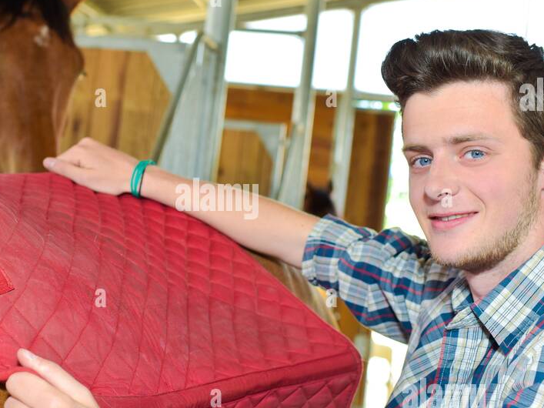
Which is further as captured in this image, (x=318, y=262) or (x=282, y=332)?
(x=318, y=262)

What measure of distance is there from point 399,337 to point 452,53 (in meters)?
0.62

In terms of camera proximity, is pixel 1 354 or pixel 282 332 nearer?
pixel 1 354

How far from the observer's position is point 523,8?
12247mm

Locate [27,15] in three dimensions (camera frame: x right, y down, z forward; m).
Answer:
(-0.90, -0.70, 3.24)

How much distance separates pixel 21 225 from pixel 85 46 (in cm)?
370

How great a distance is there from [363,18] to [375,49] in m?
0.48

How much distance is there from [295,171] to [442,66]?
5536mm

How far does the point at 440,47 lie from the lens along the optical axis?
1.24 meters

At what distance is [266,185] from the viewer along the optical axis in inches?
281

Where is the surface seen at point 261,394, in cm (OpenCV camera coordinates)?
(-1, 24, 110)

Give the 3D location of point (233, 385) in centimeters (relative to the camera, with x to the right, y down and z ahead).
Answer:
(-5, 21, 103)

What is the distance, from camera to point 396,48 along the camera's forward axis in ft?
4.44

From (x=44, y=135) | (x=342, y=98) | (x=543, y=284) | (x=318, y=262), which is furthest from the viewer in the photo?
(x=342, y=98)

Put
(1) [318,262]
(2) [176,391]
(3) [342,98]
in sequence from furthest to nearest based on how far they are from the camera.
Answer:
(3) [342,98], (1) [318,262], (2) [176,391]

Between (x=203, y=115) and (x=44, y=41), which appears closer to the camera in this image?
(x=44, y=41)

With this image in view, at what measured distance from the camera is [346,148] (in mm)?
11607

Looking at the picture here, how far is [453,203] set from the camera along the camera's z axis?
3.99ft

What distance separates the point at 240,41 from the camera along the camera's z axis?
39.9 ft

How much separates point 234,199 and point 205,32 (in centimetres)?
282

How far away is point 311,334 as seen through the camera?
128cm

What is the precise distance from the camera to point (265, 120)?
36.8ft

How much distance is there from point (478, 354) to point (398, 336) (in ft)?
1.39
